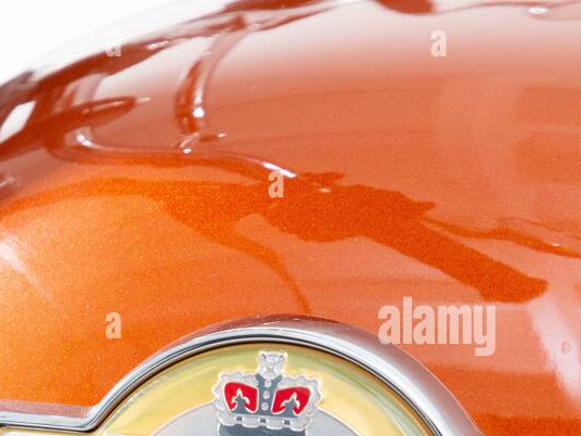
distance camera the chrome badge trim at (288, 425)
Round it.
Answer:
46 cm
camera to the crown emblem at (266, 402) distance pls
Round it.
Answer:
46 cm
